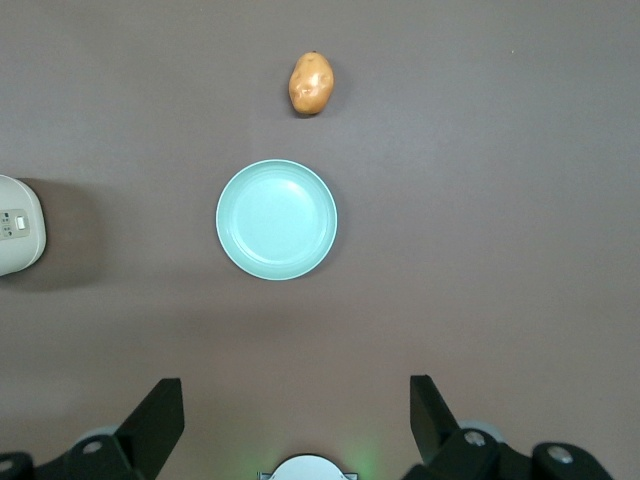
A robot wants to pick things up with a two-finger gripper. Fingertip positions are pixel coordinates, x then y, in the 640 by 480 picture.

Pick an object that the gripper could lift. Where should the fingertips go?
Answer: [[284, 84], [338, 84]]

